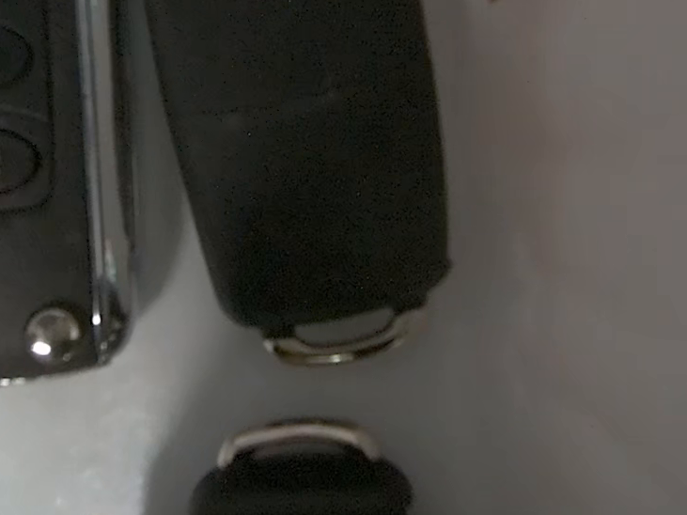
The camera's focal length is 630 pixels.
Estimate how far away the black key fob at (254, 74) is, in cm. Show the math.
Physical size ≈ 3.2 cm
Endpoints: (163, 92), (424, 41)
Apparent size = √((424 - 163)² + (92 - 41)²) = 266 px
Distance = focal length × physical size / apparent size = 630 × 3.2 / 266 = 7.6 cm
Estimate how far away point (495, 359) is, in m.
0.096
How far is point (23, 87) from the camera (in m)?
0.077
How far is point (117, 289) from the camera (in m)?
0.080
